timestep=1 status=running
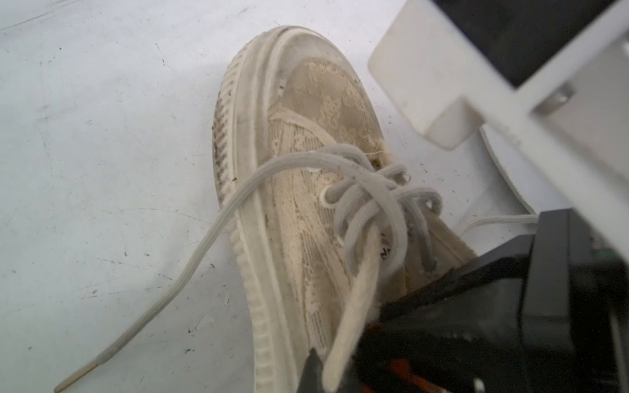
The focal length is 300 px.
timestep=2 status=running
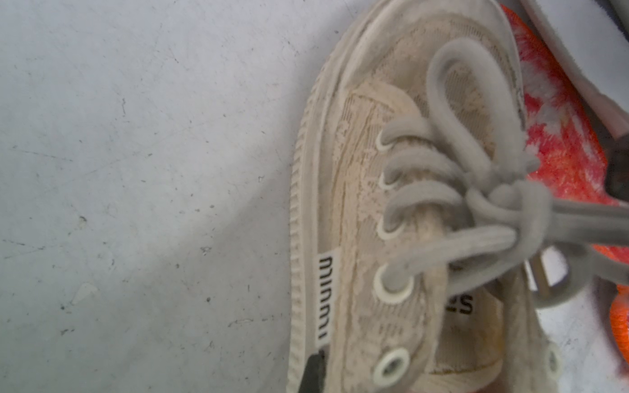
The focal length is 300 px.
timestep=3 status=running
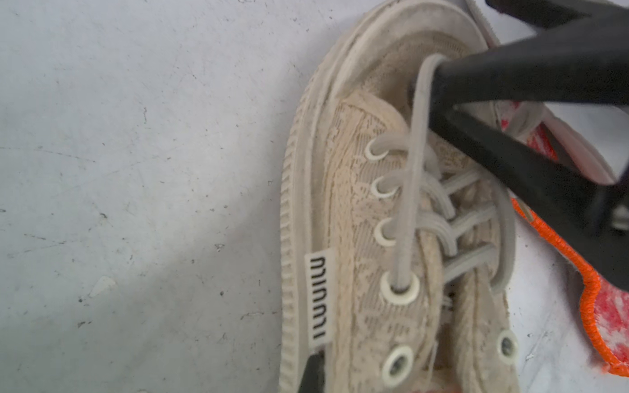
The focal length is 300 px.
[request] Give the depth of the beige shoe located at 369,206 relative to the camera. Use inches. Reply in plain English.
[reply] 3.7 inches.
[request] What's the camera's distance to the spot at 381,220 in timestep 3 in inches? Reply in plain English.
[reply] Approximately 3.5 inches.
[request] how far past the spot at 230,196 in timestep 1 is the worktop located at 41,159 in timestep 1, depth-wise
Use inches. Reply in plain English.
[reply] 1.9 inches farther.
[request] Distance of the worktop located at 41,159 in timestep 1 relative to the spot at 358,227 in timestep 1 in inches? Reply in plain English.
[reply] roughly 7.0 inches
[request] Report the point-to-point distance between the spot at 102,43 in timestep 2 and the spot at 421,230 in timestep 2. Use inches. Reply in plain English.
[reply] About 5.9 inches.
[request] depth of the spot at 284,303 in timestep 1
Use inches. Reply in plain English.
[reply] Its depth is about 4.0 inches.
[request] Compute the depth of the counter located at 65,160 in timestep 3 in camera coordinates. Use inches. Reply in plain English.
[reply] Its depth is about 5.1 inches.
